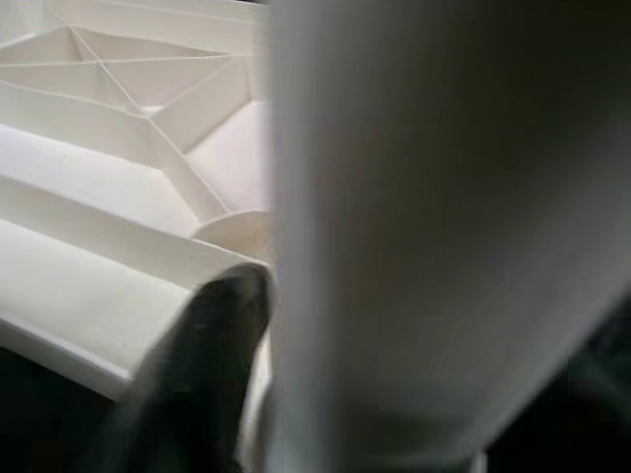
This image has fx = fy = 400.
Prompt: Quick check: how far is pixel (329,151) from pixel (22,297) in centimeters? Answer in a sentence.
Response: Measured point to point, pixel (329,151) and pixel (22,297) are 13.1 centimetres apart.

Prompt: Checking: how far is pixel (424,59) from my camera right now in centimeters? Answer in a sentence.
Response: In camera coordinates, pixel (424,59) has a depth of 5.4 centimetres.

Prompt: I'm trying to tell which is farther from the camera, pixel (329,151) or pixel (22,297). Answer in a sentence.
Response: Between pixel (329,151) and pixel (22,297), the greater distance from the camera belongs to pixel (22,297).

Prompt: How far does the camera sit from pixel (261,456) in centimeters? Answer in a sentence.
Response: By my estimate, pixel (261,456) is 7.2 centimetres from the camera.

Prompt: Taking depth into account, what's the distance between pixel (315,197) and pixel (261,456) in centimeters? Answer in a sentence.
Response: The vector from pixel (315,197) to pixel (261,456) has a length of 4.8 centimetres.

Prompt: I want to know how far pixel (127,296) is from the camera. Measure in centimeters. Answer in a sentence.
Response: The depth at pixel (127,296) is 14.1 centimetres.

